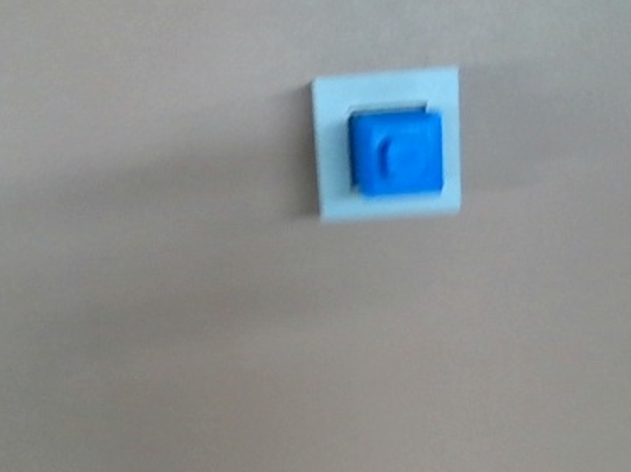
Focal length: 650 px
How broad is the small bright blue plastic block at (x=397, y=147)?
Answer:
5.6 cm
